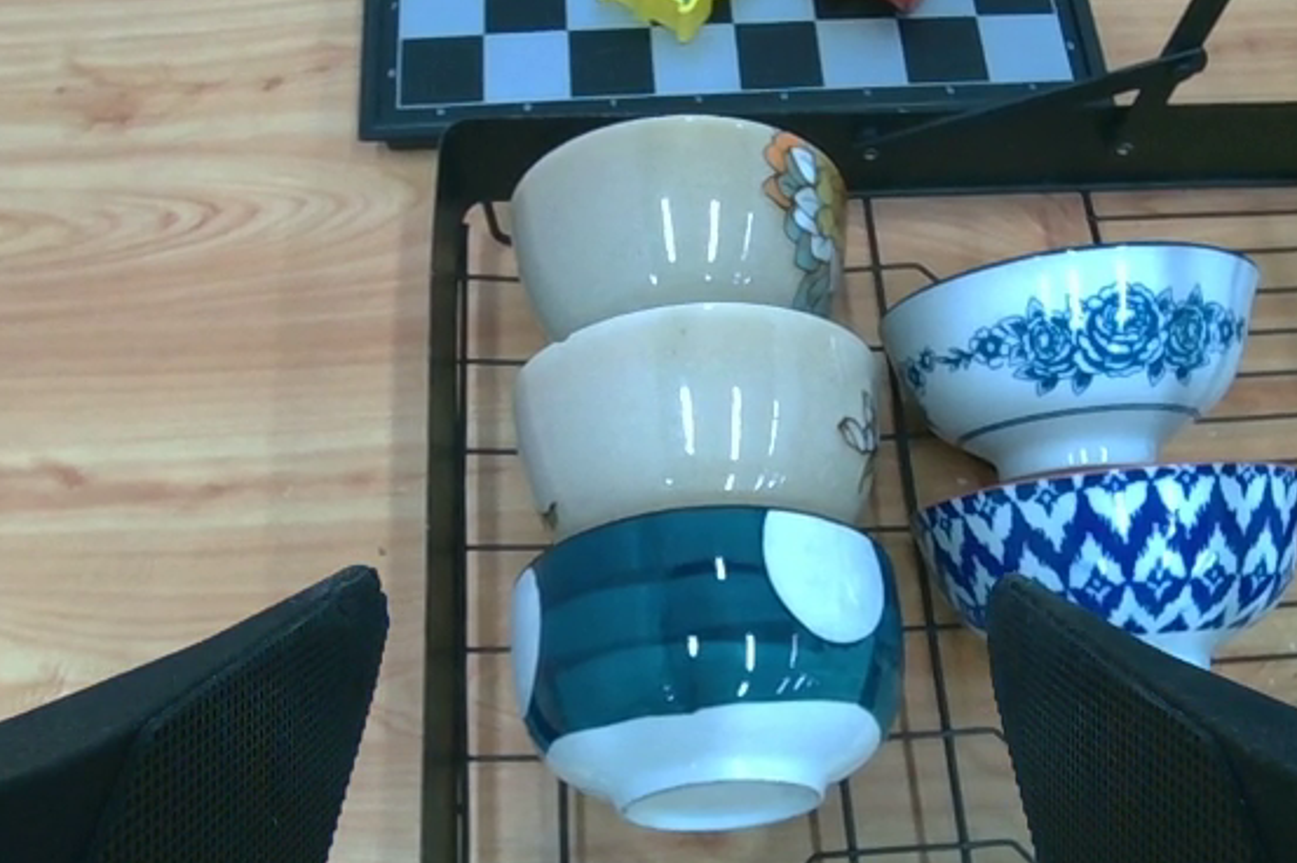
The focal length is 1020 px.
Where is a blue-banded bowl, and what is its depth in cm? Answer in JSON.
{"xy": [704, 615], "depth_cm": 24.8}
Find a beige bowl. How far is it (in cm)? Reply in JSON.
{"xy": [683, 209], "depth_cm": 29.4}
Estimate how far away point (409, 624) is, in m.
0.366
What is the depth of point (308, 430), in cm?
39.1
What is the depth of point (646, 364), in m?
0.273
